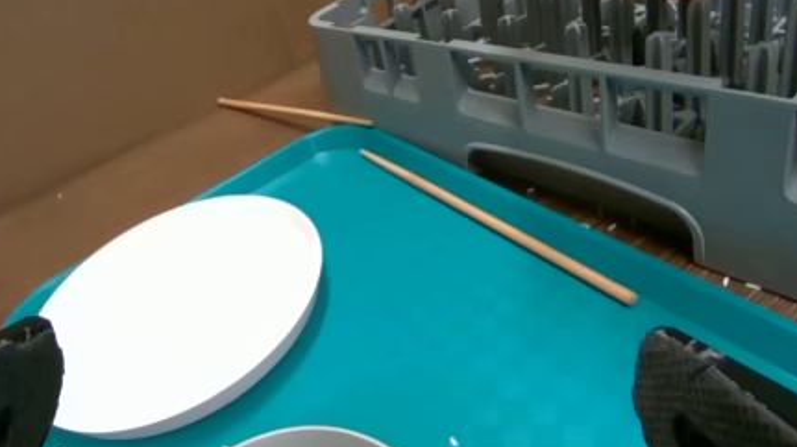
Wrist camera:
The Euclidean distance from the gripper fingertips to the grey rack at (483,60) is 321 mm.
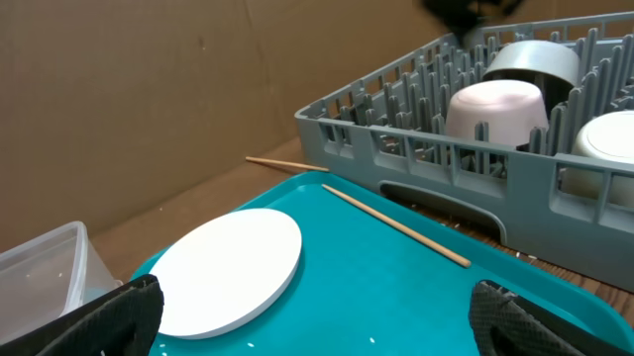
The Euclidean distance from the gripper fingertips to the white plate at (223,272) is 299 mm.
